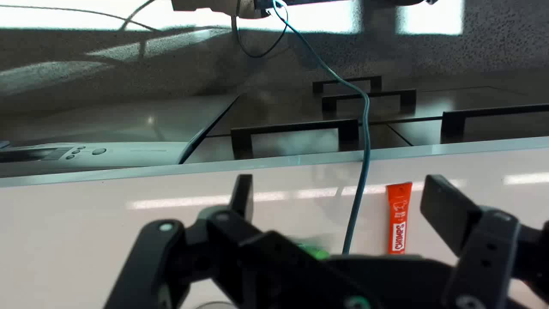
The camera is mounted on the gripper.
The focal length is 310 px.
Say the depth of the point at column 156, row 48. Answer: 121.7 cm
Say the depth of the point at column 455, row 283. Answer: 7.4 cm
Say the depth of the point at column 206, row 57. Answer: 122.2 cm
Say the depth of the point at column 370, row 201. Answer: 44.6 cm
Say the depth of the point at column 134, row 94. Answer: 128.6 cm
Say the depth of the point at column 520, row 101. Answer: 63.2 cm
